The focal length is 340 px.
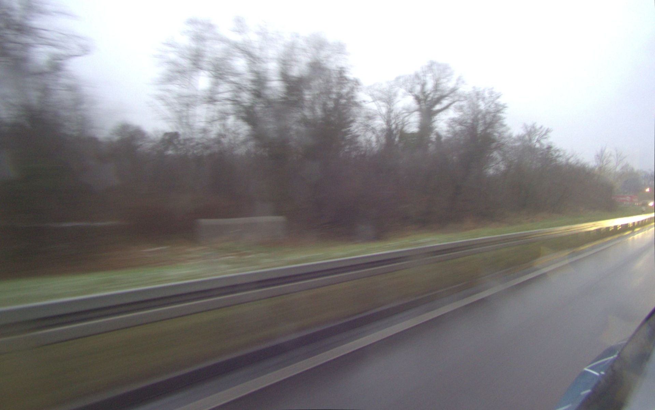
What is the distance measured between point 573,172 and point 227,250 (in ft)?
152

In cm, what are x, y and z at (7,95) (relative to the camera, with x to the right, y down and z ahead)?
(-1089, -349, 1168)

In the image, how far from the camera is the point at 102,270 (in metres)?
11.1

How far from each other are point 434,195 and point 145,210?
65.8ft

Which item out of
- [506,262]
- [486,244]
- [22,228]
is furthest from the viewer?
[22,228]

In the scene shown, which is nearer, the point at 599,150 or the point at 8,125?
the point at 8,125

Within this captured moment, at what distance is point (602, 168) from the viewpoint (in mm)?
66337

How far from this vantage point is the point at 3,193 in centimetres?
997

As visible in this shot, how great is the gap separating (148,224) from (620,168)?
83058mm

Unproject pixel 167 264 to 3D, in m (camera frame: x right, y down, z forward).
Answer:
(-5.45, 2.13, 11.85)

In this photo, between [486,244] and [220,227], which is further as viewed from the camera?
[220,227]

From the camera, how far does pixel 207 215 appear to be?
1752 cm

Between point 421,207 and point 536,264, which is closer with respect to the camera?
point 536,264

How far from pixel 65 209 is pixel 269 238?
823 centimetres

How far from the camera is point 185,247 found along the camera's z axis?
1507 centimetres

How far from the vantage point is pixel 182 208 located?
18.4m

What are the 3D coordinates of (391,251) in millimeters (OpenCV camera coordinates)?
(1529, 1096, 7625)

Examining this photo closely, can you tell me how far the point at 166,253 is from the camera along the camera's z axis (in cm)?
1377

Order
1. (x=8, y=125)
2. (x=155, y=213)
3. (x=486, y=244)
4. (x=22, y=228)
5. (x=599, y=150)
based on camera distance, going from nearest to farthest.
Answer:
(x=486, y=244) < (x=22, y=228) < (x=8, y=125) < (x=155, y=213) < (x=599, y=150)

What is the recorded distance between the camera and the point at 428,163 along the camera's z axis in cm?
2445

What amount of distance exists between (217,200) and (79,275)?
8451mm

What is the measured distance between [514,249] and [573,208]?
48090 mm

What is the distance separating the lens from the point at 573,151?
45793 mm
